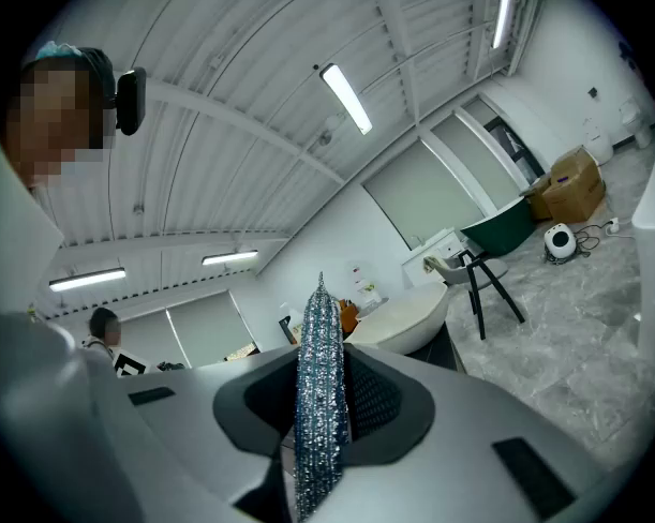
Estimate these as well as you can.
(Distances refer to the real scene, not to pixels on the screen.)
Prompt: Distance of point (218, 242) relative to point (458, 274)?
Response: Roughly 320.0 cm in a straight line.

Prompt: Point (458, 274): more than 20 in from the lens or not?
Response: yes

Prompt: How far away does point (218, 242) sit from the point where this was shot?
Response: The depth is 246.5 cm.

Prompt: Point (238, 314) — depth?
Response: Around 384.3 cm.

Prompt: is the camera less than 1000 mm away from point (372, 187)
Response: no

